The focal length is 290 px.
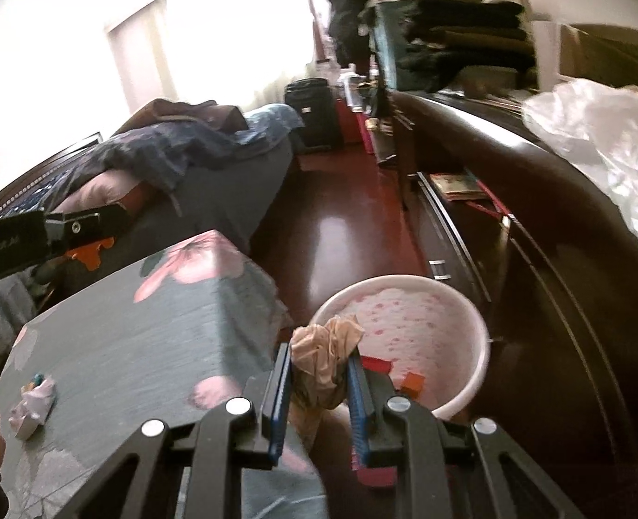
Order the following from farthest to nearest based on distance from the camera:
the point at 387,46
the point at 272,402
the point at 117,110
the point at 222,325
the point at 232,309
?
1. the point at 117,110
2. the point at 387,46
3. the point at 232,309
4. the point at 222,325
5. the point at 272,402

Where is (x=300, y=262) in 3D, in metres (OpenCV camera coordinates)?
(-0.085, 0.015, 1.310)

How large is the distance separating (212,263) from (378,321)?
0.875ft

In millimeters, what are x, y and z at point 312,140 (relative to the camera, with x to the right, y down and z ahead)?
(-59, -1170, 2626)

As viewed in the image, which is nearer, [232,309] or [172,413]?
[172,413]

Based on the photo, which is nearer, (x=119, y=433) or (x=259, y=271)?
(x=119, y=433)

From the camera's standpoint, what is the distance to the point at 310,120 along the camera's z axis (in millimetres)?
2518

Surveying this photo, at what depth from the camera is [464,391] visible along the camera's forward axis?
23.3 cm

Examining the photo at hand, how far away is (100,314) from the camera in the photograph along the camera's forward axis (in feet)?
1.119

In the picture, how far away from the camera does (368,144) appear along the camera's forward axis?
2.318 m

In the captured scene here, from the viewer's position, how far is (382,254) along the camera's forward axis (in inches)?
48.48

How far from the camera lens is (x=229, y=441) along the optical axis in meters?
0.059

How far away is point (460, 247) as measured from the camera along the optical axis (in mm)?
536

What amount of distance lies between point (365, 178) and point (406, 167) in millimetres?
893

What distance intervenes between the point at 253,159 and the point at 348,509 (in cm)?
134.7

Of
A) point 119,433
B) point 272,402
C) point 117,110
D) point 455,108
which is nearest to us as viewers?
point 272,402

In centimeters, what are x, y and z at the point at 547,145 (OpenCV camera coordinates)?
(21.0, -11.0, 18.5)

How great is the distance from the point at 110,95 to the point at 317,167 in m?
2.787

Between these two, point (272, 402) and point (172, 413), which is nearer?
point (272, 402)

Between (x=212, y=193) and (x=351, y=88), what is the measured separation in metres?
1.780

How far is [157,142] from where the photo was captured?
579 mm

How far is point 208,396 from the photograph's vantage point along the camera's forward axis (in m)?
0.202

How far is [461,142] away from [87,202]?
33.18 inches
